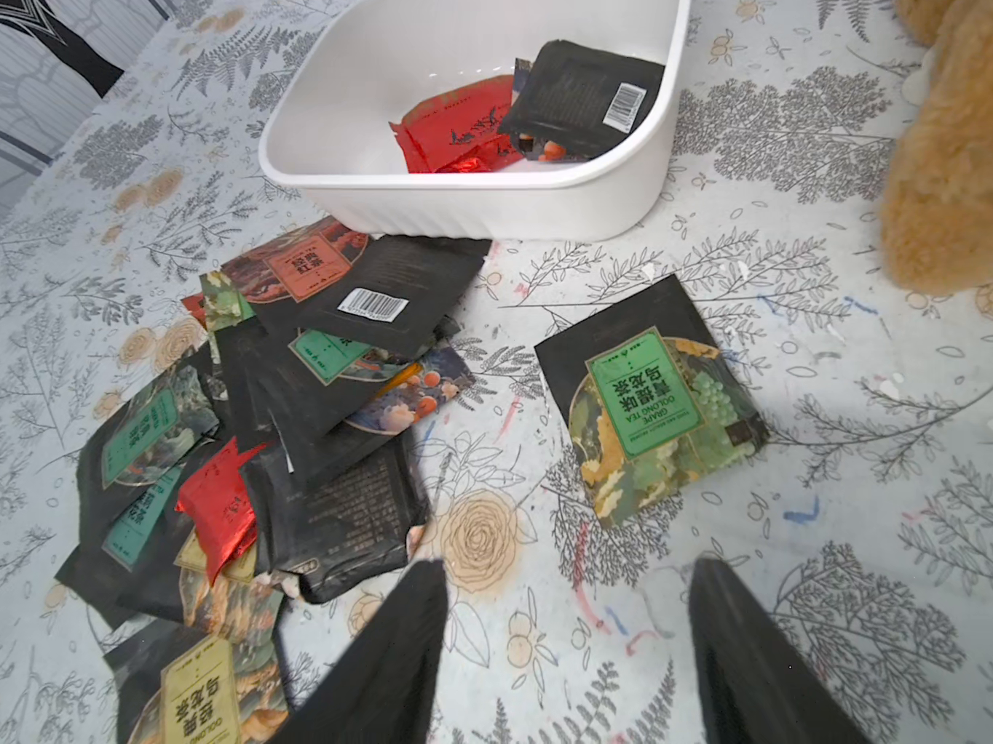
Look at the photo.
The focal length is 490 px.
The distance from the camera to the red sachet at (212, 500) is 236 mm.
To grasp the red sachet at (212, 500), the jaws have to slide left.
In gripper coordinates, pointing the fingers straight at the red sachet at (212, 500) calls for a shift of 173 mm left and 95 mm down.
